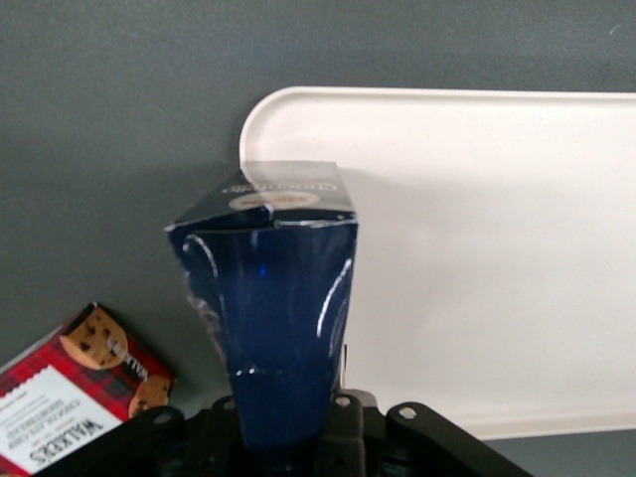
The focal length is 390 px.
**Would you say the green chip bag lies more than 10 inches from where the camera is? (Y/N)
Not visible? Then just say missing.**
missing

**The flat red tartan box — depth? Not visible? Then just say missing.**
7.9 inches

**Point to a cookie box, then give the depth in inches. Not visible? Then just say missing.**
<273, 329>, 3.3 inches

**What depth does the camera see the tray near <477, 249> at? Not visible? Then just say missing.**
9.9 inches

